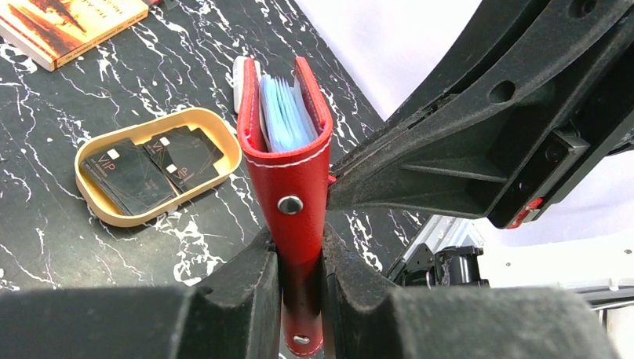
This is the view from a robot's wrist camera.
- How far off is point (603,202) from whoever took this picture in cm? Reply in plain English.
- The camera is 62.6 cm from point (603,202).
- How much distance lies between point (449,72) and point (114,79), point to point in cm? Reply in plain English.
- That's roughly 44.8 cm.
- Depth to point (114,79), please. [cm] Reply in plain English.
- It's about 44.0 cm away.
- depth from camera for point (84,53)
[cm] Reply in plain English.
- The depth is 42.6 cm.
